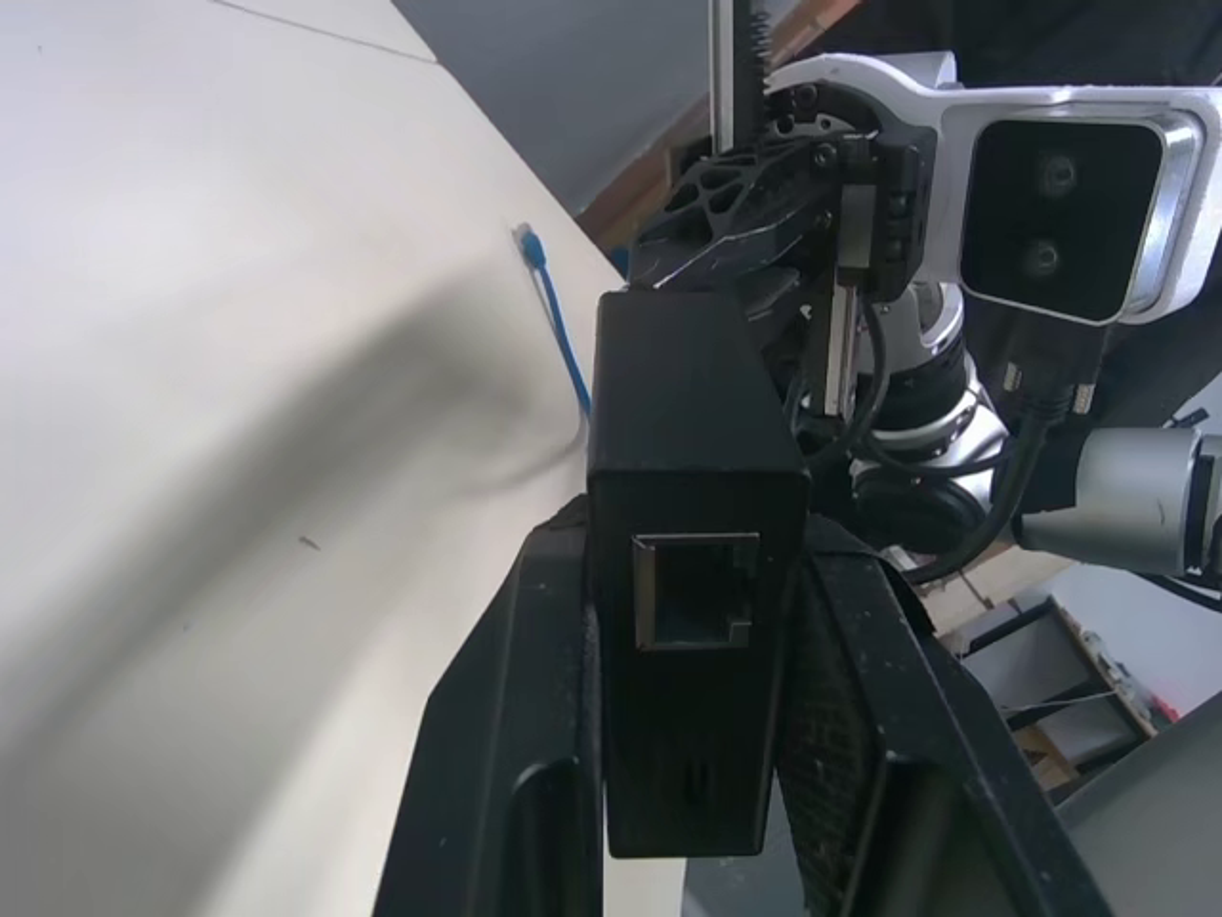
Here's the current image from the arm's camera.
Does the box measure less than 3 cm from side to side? Yes.
